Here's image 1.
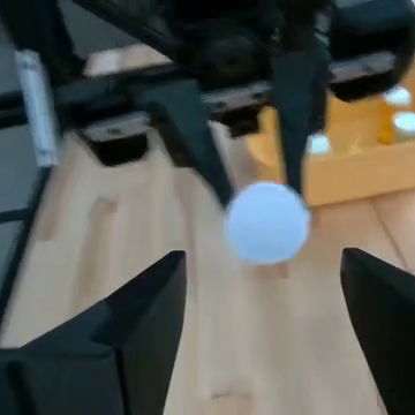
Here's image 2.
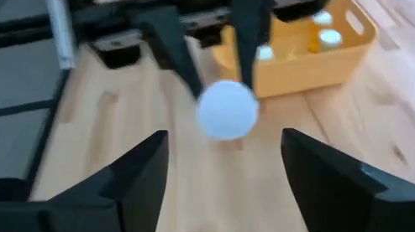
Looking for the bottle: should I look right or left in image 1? Right.
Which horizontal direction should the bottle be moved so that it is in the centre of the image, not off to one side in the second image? Left.
